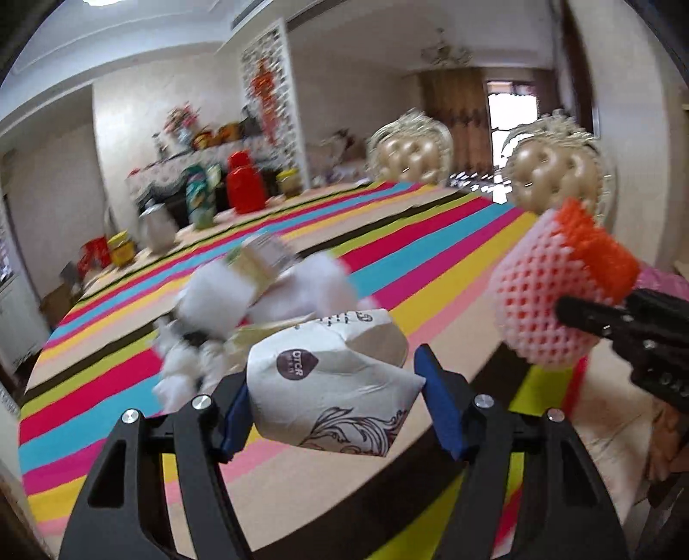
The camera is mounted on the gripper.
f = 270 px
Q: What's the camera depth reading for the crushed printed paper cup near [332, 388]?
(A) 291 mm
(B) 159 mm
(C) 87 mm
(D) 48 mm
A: C
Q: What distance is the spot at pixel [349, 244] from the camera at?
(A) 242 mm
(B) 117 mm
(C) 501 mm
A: C
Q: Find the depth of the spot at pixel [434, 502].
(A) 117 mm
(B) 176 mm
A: A
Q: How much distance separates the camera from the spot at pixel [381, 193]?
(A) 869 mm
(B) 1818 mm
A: A
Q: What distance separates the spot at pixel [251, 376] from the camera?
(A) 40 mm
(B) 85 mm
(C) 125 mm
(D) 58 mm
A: B
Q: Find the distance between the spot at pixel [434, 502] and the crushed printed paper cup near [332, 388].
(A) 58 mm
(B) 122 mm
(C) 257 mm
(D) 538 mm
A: B
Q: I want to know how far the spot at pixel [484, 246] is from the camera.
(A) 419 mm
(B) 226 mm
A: A
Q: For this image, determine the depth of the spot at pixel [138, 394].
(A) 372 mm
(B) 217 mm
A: B
